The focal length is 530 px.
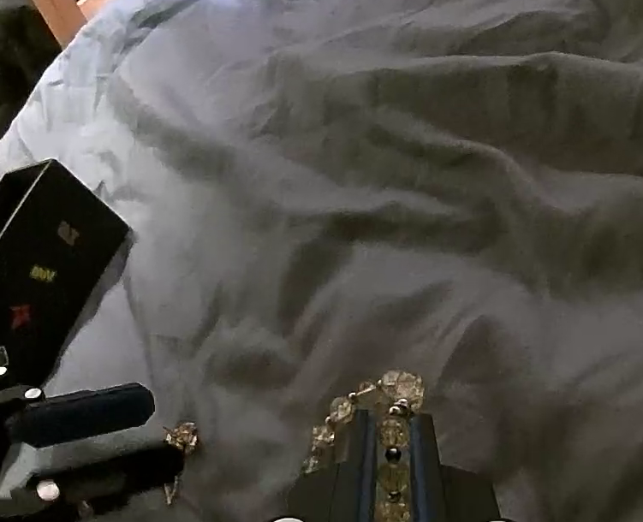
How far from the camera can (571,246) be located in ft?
0.496

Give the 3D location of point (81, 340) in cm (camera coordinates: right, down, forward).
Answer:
(-13.0, 4.0, 26.3)

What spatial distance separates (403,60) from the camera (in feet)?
0.745

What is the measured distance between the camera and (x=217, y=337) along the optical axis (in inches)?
8.43

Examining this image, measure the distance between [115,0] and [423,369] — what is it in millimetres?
506

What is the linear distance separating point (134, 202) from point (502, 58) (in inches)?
9.34

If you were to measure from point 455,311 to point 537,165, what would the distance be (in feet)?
0.198

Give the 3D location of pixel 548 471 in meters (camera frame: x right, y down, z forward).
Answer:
(0.057, 0.053, 0.118)

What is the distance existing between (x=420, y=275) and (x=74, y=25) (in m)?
0.698

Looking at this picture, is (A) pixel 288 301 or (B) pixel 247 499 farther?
(A) pixel 288 301

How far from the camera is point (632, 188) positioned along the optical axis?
5.67 inches

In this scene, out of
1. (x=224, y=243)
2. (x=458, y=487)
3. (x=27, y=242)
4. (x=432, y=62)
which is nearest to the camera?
(x=458, y=487)

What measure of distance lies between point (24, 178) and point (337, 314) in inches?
10.16

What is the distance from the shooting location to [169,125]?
0.304 metres

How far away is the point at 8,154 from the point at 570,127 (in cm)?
47.5

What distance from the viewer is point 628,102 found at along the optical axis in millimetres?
151

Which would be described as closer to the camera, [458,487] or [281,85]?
[458,487]

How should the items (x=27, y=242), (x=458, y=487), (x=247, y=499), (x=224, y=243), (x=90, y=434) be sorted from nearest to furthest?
(x=458, y=487) < (x=247, y=499) < (x=90, y=434) < (x=224, y=243) < (x=27, y=242)

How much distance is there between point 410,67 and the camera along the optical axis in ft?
0.687

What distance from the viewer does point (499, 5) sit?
23.0cm

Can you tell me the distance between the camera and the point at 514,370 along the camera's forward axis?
137 mm

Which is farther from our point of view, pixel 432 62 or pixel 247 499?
pixel 432 62

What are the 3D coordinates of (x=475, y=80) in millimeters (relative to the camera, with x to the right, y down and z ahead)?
(58, -71, 191)
